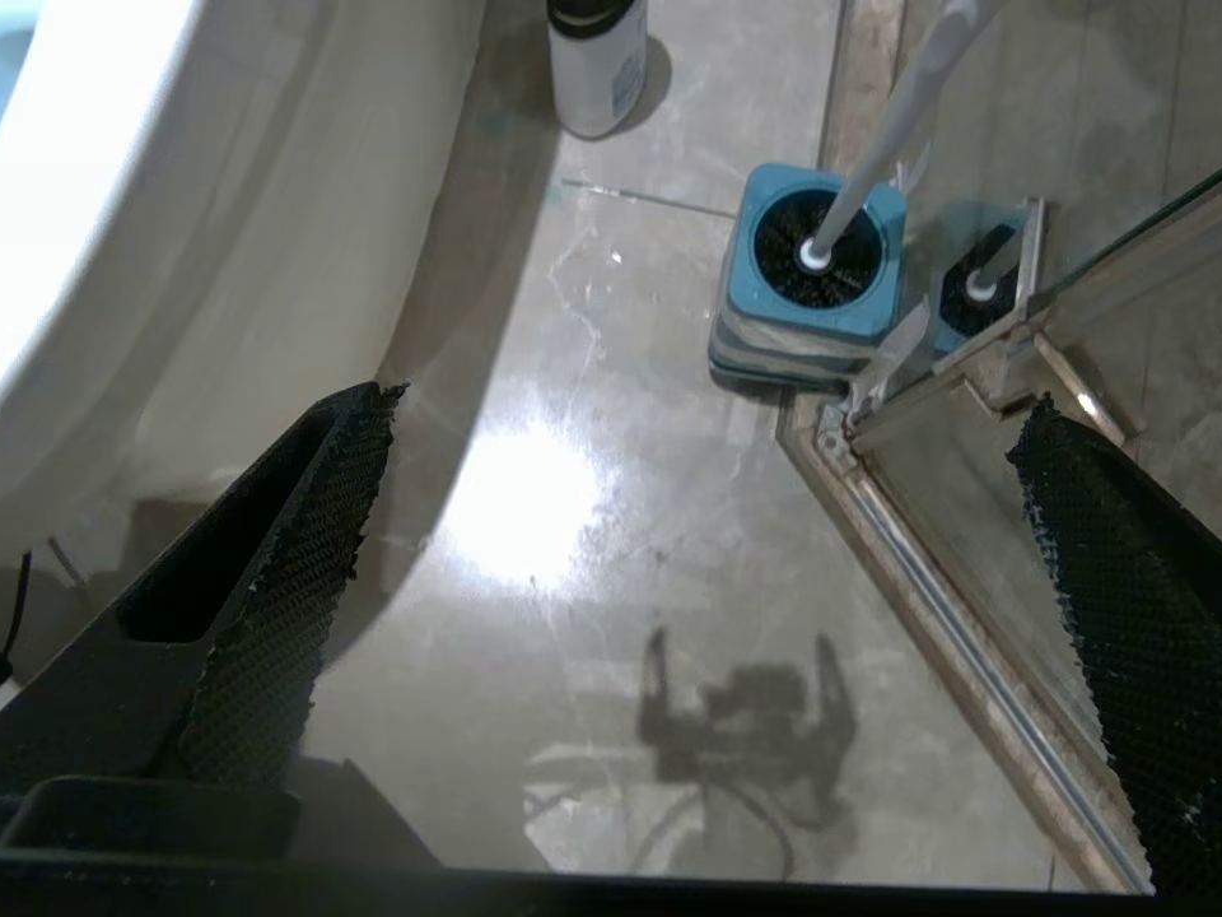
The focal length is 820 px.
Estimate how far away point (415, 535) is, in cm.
63.1
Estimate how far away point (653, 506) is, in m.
0.636
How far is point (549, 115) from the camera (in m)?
0.711
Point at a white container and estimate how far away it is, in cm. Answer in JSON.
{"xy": [592, 93], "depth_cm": 64.6}
